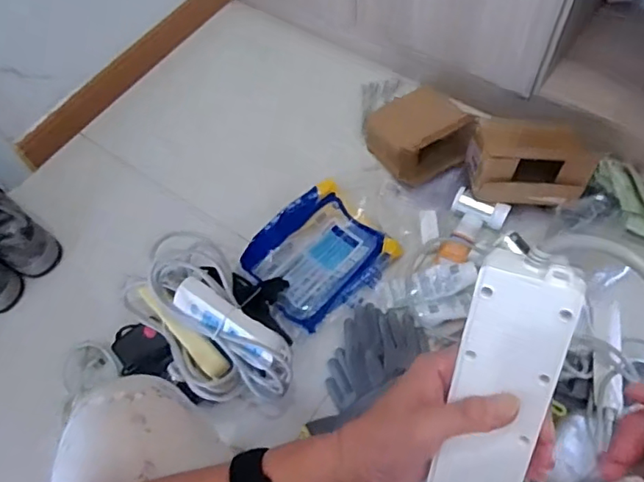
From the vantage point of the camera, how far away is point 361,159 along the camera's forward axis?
1.133 m

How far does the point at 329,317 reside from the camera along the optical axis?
3.084 feet

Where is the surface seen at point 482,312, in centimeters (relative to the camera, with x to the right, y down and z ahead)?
(8.7, 3.9, 30.1)

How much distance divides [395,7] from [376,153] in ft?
0.915

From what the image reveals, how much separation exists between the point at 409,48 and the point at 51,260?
2.637ft

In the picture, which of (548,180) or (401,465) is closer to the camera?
(401,465)

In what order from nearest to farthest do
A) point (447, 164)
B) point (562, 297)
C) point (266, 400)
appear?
point (562, 297) < point (266, 400) < point (447, 164)

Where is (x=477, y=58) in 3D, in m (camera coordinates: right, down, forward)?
(0.286, -0.336, 1.028)

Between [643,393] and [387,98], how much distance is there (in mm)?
968

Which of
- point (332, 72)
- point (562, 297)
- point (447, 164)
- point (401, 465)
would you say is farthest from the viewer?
point (332, 72)

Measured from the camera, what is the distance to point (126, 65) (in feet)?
4.312

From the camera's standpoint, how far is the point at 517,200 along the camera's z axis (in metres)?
0.972

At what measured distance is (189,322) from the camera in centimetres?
80.9

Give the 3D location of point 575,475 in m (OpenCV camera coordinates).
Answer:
(0.352, 0.326, 0.775)

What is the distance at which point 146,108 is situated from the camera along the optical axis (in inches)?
51.27

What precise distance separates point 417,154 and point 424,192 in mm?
73

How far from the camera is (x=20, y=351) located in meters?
1.074

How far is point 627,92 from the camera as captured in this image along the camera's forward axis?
116.1 centimetres

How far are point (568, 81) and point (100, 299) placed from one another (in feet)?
3.538

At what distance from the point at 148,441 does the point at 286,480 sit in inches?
4.53

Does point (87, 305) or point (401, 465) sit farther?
point (87, 305)

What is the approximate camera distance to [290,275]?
1.000 m

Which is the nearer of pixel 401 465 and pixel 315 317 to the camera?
pixel 401 465
